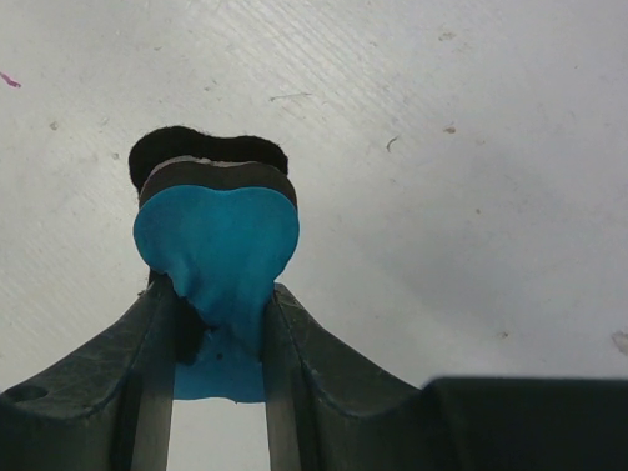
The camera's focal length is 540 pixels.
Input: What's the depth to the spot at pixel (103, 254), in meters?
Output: The camera is 0.306 m from the spot at pixel (103, 254).
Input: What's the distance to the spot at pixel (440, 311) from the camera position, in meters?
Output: Estimated at 0.292 m.
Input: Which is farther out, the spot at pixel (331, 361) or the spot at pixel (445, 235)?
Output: That would be the spot at pixel (445, 235).
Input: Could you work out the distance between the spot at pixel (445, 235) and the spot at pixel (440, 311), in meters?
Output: My estimate is 0.040 m.
